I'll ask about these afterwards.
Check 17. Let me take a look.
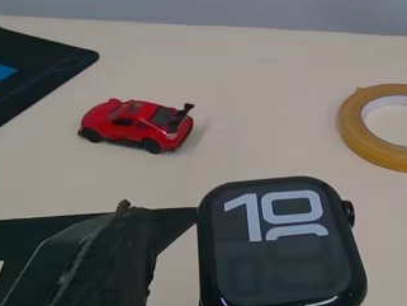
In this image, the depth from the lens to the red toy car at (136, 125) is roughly 17.3 inches.
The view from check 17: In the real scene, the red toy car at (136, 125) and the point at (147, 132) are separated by 0.5 inches, point to point.
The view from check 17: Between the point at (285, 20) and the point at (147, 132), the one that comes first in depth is the point at (147, 132).
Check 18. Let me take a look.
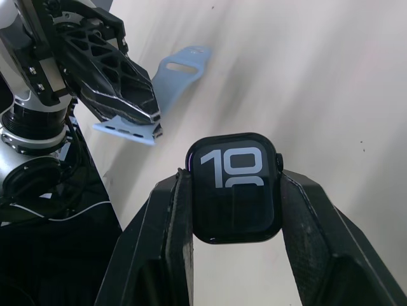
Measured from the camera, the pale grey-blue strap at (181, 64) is 5.7 inches away.
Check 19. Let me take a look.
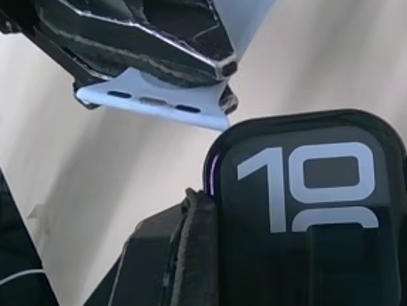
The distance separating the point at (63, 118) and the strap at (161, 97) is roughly 10.8 inches.
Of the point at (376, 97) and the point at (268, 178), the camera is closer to the point at (268, 178).
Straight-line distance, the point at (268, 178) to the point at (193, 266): 1.0 inches.
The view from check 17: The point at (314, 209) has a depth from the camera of 4.1 inches.
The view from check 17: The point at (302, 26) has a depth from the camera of 28.2 inches.
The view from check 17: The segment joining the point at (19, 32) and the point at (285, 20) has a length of 14.0 inches.
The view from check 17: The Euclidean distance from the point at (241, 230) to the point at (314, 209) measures 0.6 inches.
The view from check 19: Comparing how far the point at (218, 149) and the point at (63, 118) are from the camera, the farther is the point at (63, 118).
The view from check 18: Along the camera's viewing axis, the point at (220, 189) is 3.6 inches out.
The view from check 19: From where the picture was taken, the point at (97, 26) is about 4.3 inches away.
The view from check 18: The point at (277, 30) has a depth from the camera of 7.3 inches.
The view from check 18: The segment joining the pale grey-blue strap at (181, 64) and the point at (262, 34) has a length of 3.5 inches.
